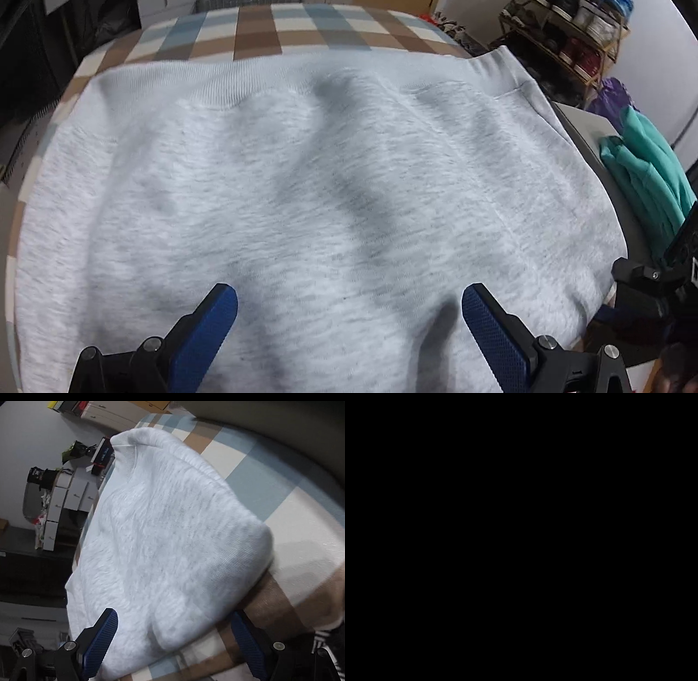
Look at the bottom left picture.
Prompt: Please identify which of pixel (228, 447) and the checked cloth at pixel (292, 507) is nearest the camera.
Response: The checked cloth at pixel (292, 507).

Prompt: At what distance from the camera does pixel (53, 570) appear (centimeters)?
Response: Approximately 174.9 cm.

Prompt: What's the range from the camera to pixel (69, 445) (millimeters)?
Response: Approximately 1383 mm.

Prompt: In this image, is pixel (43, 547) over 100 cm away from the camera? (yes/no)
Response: Yes.

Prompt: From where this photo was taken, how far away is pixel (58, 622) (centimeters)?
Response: Approximately 235.9 cm.

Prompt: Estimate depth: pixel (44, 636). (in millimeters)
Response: Approximately 1977 mm.

